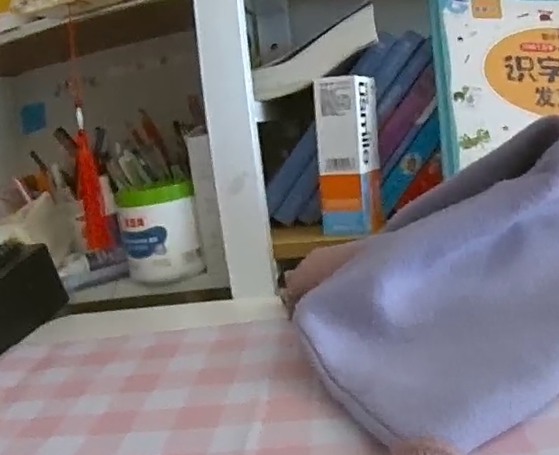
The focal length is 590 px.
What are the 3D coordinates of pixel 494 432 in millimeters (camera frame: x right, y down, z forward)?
(97, 92, 242)

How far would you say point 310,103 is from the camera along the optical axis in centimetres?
60.3

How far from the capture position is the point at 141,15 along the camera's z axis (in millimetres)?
617

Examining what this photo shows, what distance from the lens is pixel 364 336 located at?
325mm

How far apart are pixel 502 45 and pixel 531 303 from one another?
0.289 metres

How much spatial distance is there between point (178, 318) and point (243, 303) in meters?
0.059

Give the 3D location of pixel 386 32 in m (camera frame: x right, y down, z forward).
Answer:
(0.101, -0.200, 0.566)

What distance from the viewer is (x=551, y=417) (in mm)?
258

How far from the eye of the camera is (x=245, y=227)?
51.7 cm

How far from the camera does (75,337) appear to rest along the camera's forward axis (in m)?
0.483

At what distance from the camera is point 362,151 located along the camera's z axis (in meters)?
0.516

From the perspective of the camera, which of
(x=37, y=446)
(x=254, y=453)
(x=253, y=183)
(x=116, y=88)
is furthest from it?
(x=116, y=88)

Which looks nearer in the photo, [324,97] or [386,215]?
[324,97]

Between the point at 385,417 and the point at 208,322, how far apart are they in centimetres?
24.2

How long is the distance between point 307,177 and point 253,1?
228 millimetres

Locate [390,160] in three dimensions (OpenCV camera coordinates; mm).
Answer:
(107, -68, 571)

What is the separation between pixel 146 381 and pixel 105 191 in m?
0.374

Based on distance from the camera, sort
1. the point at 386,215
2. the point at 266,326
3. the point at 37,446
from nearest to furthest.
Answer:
1. the point at 37,446
2. the point at 266,326
3. the point at 386,215

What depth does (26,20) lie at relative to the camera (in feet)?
1.865

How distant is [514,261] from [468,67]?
232 millimetres

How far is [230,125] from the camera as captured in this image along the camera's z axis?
19.75 inches

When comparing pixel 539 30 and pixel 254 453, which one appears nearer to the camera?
pixel 254 453

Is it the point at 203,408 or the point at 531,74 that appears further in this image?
the point at 531,74
